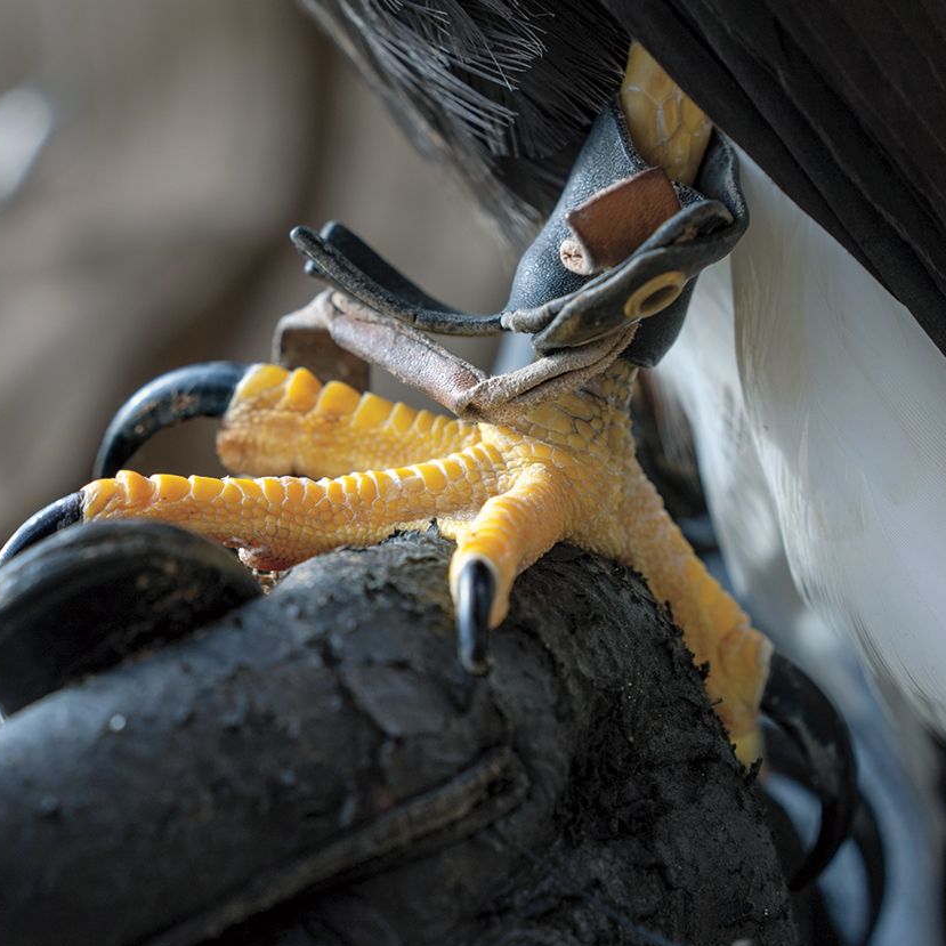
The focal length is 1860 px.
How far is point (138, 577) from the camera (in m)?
0.232
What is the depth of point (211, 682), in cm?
23.1
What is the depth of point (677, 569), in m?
0.298
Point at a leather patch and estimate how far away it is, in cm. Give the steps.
Location: (617, 220)
Endpoints: (563, 264), (670, 179)
Span in the image = sqrt((670 - 563)^2 + (264 - 179)^2) = 137 px
True span ≈ 1.9 cm
Depth = focal length * true span / span in the image = 1860 * 1.9 / 137 = 25.8 cm
